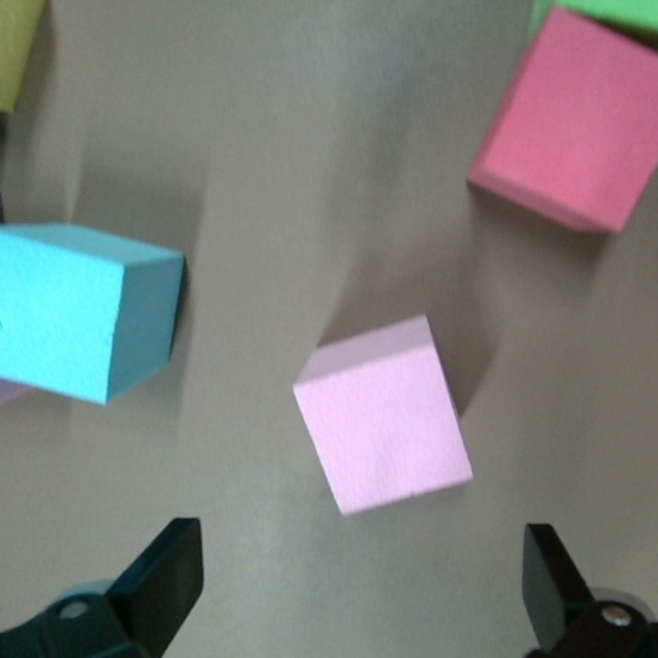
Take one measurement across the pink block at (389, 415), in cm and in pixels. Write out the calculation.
Real size ~ 5.8 cm
Opposite edges: (313, 439), (449, 397)
Size in pixels = sqrt((449 - 313)**2 + (439 - 397)**2) = 142 px
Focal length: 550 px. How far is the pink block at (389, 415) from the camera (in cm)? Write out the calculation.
Depth = focal length * real size / size in pixels = 550 * 5.8 / 142 = 22.5 cm
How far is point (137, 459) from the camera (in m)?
0.298
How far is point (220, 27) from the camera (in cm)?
24.6
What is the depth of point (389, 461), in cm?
22.5
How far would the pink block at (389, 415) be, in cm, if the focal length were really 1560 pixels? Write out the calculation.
Depth = focal length * real size / size in pixels = 1560 * 5.8 / 142 = 63.7 cm
